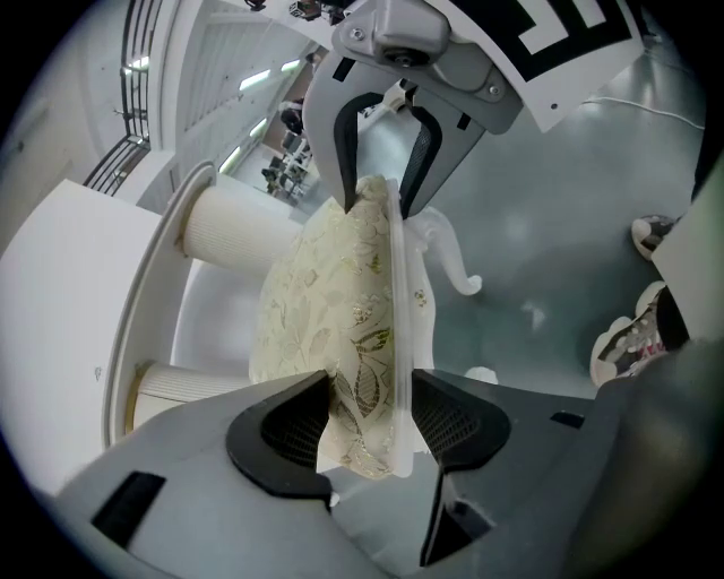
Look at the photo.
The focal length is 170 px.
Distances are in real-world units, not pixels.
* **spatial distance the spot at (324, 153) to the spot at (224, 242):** 23.9 in
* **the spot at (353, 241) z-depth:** 4.3 in
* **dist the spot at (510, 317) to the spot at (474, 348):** 3.1 in
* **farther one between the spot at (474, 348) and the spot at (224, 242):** The spot at (224, 242)
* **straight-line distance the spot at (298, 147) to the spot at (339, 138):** 230.5 in
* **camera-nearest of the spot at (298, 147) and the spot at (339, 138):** The spot at (339, 138)
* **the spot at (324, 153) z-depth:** 3.7 in
